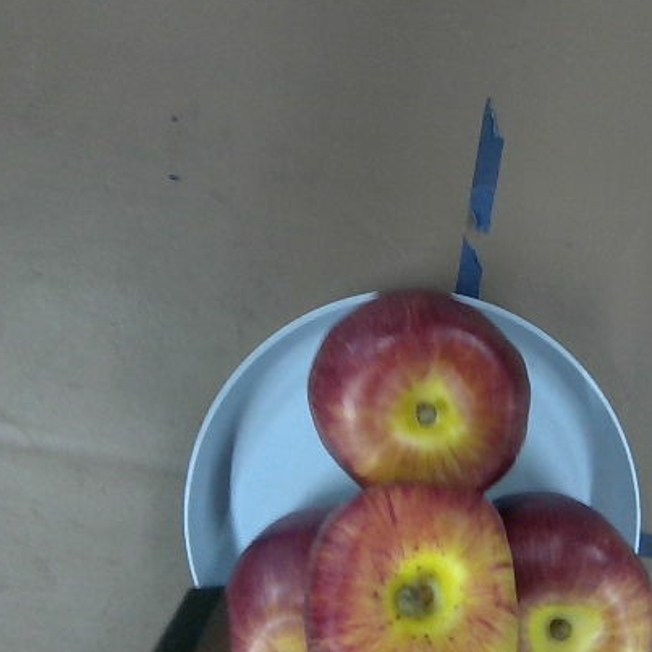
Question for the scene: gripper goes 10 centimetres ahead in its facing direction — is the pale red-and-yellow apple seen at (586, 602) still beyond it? No
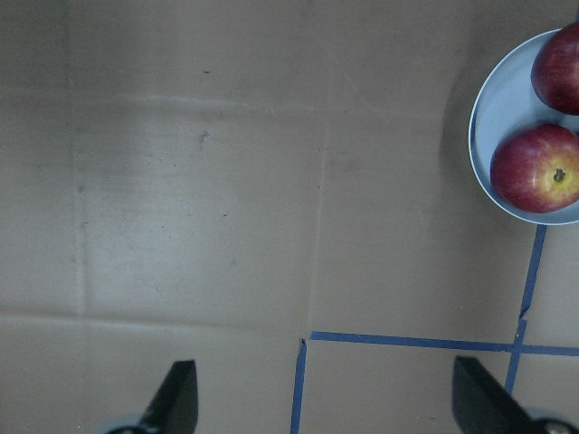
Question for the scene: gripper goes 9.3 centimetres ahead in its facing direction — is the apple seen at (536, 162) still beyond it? Yes
